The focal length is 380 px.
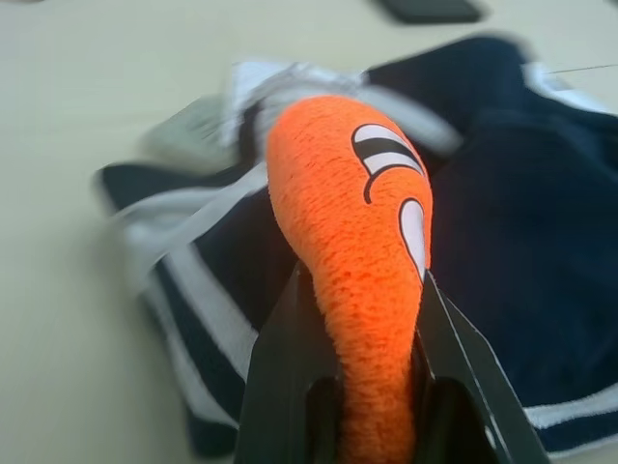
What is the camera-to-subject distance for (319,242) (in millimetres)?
69

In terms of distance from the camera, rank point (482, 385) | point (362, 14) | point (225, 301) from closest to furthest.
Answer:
point (482, 385), point (225, 301), point (362, 14)

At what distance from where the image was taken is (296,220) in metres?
0.074

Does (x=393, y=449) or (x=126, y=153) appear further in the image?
(x=126, y=153)

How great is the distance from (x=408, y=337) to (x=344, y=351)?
0.036 ft

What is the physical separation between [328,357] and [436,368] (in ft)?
0.053

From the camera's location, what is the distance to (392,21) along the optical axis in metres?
0.352

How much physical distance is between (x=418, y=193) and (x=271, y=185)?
0.106 feet

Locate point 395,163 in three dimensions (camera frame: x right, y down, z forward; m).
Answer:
(0.018, -0.015, 0.080)

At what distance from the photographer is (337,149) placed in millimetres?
79

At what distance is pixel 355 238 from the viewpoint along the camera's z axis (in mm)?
67

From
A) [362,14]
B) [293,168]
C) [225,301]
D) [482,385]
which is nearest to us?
[482,385]

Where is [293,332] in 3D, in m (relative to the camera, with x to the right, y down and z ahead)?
(-0.003, 0.016, 0.061)

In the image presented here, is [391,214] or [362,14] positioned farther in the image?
[362,14]

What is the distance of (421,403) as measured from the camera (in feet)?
0.191

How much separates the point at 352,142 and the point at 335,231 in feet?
0.075

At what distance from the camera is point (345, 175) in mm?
75

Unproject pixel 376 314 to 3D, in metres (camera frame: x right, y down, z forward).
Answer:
(0.011, 0.013, 0.061)

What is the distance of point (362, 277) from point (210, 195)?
3.60 inches

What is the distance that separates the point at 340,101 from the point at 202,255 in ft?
0.203

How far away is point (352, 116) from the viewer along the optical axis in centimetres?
8.9

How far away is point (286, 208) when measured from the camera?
78 millimetres

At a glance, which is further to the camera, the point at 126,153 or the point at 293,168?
the point at 126,153
